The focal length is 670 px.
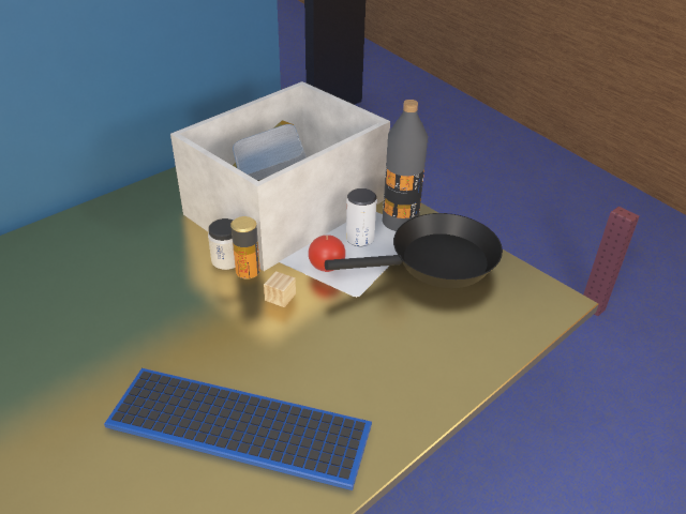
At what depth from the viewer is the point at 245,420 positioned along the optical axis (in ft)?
3.717

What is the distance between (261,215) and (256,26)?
677mm

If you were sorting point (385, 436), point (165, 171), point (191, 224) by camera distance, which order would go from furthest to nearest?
point (165, 171)
point (191, 224)
point (385, 436)

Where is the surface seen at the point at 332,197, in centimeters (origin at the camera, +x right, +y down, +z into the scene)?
(-2.3, -13.6, 152.5)

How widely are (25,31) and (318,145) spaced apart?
2.374 feet

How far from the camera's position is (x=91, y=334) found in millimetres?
1306

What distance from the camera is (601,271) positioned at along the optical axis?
2613mm

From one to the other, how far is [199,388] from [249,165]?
544mm

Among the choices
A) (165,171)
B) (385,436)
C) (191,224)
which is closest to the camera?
(385,436)

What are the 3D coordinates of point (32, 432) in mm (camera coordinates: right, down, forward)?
(-523, 295, 1127)

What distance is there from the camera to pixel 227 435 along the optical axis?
110.9cm

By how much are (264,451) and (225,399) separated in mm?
132

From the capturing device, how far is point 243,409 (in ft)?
3.786

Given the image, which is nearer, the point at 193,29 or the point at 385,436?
the point at 385,436

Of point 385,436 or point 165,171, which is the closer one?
point 385,436

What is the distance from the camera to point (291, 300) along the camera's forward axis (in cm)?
139.3

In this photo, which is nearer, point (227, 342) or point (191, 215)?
point (227, 342)

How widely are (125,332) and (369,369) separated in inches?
19.04

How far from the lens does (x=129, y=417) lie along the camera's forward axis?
3.720 feet

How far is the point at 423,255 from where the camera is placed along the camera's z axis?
150.9 cm

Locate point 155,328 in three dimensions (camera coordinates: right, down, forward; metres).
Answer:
(-0.370, 0.141, 1.323)

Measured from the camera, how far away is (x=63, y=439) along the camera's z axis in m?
1.116

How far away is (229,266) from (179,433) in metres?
0.440
